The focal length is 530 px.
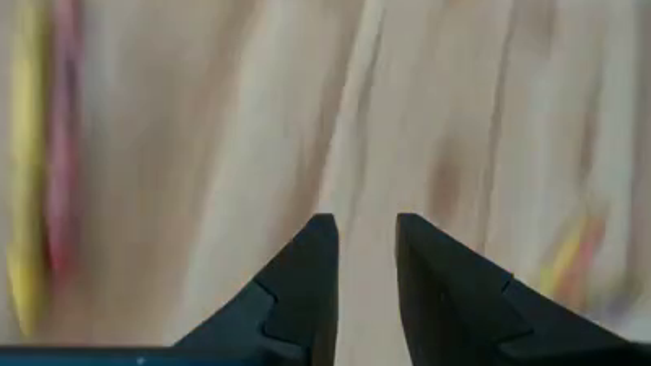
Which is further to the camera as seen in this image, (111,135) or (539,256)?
(539,256)

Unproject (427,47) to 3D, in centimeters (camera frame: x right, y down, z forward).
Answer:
(4.8, -6.4, 24.5)

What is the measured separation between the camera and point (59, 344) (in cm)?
15.3

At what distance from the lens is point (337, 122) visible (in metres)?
0.213

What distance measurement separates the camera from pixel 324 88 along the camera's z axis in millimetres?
211

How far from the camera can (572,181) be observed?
0.980 feet

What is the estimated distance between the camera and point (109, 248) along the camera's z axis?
0.532 ft

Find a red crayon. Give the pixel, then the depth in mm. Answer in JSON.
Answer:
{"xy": [64, 145], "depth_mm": 155}

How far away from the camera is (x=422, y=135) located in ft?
0.780

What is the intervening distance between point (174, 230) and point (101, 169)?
0.030 metres

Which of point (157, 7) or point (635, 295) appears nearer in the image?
point (157, 7)

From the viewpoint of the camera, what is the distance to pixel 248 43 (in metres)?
0.193

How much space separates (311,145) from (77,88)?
0.086 metres

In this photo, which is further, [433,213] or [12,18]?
[433,213]

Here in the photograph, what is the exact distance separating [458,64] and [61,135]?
0.592 ft

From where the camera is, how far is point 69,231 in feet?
0.509

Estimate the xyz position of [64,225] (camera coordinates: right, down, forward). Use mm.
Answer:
(-76, 12, 154)

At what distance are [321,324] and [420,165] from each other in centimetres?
17.5
